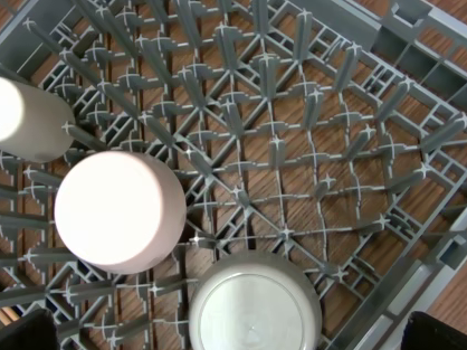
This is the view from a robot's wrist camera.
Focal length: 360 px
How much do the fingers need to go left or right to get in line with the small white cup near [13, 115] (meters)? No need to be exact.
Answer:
Around 0.18 meters left.
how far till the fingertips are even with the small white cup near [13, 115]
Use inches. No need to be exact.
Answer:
9 inches in the pointing direction.
